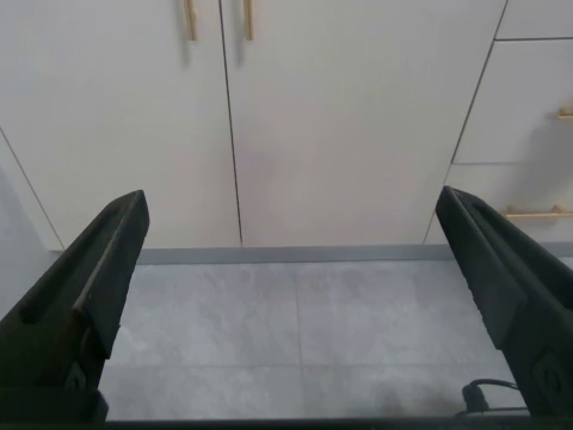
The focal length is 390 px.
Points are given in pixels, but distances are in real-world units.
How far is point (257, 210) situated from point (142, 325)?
350 mm

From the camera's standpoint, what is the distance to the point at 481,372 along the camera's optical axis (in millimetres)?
779

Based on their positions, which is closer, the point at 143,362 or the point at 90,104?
the point at 90,104

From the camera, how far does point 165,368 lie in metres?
0.76

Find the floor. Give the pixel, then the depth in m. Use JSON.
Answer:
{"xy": [281, 336], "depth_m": 0.817}

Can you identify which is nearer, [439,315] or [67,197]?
[67,197]

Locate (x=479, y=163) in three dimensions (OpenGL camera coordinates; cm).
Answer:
(34.5, 9.3, -72.9)

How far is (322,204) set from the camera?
0.77 meters

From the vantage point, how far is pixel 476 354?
80.3 centimetres

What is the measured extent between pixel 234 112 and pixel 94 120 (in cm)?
22.7

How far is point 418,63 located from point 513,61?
0.14m

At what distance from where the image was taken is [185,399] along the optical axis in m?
0.71

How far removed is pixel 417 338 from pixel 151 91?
690mm

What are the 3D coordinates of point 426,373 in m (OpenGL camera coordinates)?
(0.269, -0.307, -0.773)

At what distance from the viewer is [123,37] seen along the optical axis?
1.776 feet

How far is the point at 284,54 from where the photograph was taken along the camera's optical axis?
0.57m

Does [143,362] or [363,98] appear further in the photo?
[143,362]

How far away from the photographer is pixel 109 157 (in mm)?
669
